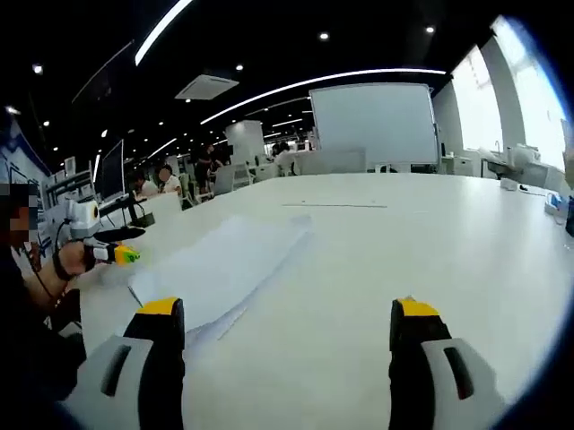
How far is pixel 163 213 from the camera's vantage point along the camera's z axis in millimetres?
1880

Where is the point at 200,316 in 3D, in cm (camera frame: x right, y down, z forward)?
(-9.4, 10.7, 17.0)

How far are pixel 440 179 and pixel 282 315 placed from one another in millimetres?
863

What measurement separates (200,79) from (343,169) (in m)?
2.868

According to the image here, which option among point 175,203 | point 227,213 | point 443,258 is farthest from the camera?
point 175,203

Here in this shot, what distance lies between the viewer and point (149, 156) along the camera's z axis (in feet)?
15.389

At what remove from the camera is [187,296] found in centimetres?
20.5

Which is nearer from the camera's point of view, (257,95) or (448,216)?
(448,216)

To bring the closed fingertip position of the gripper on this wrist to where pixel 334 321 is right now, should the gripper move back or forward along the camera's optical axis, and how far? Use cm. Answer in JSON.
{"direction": "forward", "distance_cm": 2.2}

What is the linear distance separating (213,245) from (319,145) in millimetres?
1150

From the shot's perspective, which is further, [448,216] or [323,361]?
[448,216]

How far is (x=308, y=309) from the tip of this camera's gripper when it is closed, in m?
0.055

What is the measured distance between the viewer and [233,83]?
9.073 feet

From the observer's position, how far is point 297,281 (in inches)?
8.49

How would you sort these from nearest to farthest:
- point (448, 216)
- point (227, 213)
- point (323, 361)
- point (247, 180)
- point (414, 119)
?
point (323, 361) < point (448, 216) < point (227, 213) < point (414, 119) < point (247, 180)

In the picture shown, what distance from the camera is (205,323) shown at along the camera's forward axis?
0.159m

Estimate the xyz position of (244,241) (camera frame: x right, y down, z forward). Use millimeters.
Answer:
(-81, 44, 350)

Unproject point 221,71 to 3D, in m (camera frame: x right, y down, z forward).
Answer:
(-1.151, -2.557, 2.401)

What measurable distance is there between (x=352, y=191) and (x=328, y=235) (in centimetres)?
33.2

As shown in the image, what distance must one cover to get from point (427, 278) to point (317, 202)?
0.377 meters

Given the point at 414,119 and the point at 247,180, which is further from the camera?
the point at 247,180

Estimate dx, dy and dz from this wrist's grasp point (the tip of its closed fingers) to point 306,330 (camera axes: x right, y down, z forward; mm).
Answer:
(5, 44, 18)

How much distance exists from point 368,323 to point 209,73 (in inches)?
137.37

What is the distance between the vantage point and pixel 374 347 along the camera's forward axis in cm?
11.2

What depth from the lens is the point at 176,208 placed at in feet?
6.736

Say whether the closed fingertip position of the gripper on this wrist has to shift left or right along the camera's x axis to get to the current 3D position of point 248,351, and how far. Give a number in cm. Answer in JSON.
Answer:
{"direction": "left", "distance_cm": 4.4}

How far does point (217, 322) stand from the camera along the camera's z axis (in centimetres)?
16.4
